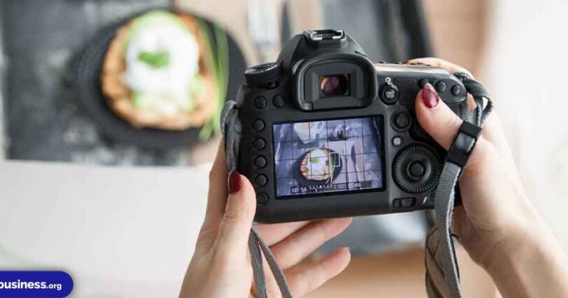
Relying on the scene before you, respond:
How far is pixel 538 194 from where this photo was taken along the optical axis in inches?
39.1

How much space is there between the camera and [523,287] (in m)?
0.59

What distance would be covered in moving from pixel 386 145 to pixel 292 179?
88mm

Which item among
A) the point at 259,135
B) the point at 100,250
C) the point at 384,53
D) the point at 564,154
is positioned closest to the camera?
the point at 259,135

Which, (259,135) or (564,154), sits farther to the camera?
(564,154)

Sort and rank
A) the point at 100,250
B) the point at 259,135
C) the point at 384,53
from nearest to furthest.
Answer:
1. the point at 259,135
2. the point at 100,250
3. the point at 384,53

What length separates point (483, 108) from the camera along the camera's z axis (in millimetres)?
576

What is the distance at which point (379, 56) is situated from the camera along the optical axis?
1138mm

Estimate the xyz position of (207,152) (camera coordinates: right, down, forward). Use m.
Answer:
(-0.12, 0.01, 1.06)

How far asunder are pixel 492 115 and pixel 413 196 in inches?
5.2

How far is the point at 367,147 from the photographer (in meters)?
0.57

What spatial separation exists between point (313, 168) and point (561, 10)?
0.65 meters

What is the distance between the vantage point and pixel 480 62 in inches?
44.1

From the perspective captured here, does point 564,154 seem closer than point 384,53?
Yes

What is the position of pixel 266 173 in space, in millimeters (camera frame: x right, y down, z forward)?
(-15, 21, 557)

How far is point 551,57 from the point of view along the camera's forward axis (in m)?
1.02

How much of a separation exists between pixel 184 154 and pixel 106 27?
0.82 feet

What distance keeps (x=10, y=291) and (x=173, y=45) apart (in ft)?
1.57

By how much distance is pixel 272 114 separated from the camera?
0.55 m

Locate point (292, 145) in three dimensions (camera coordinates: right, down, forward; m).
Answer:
(0.01, 0.00, 0.56)

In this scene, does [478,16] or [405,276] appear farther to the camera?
[478,16]

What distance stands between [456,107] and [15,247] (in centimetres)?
49

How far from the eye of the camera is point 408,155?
1.88 feet
